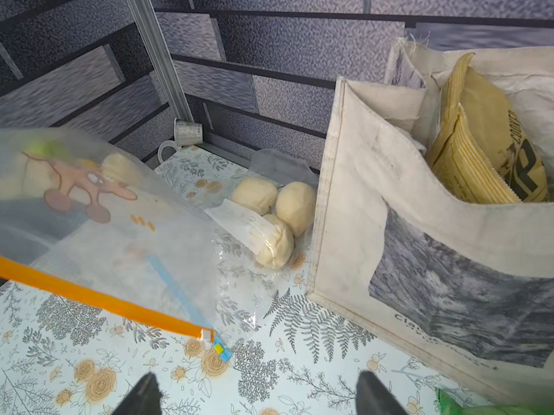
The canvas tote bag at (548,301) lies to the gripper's right.
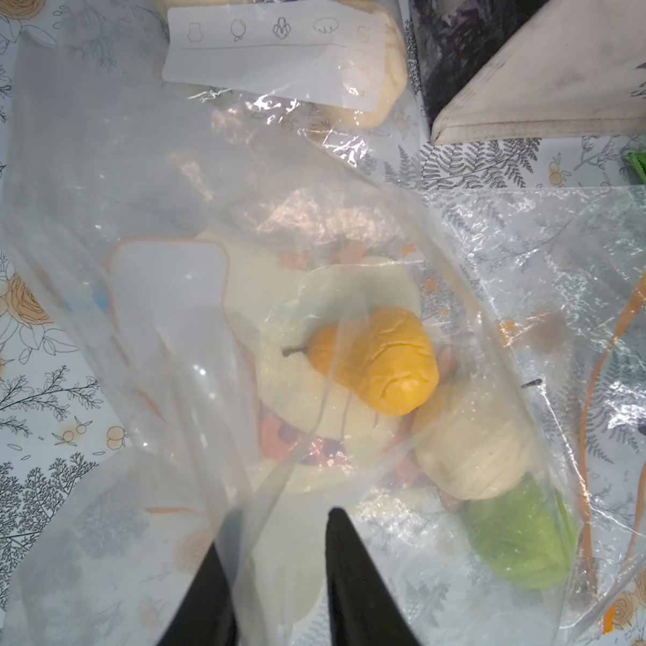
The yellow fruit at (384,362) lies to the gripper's right.
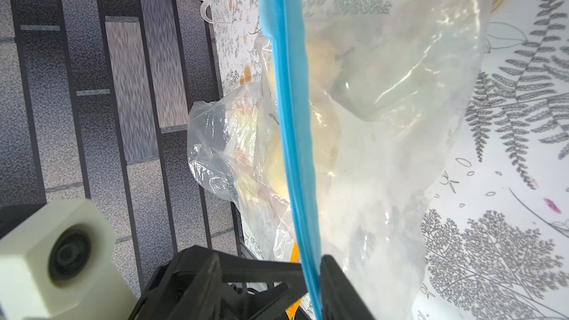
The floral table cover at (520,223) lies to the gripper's right.
